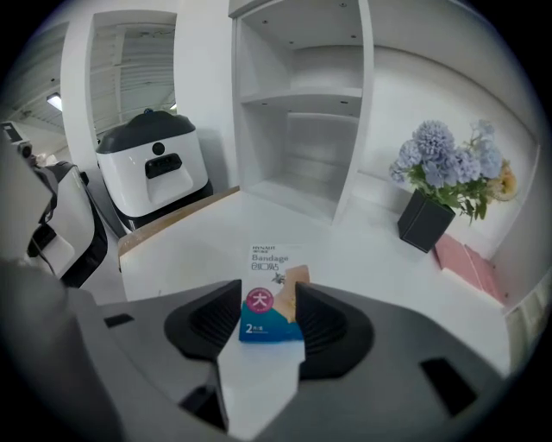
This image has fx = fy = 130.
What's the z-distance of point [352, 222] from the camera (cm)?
~27.8 cm
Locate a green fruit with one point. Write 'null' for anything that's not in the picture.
null
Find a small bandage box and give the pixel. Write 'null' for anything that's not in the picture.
[268, 267]
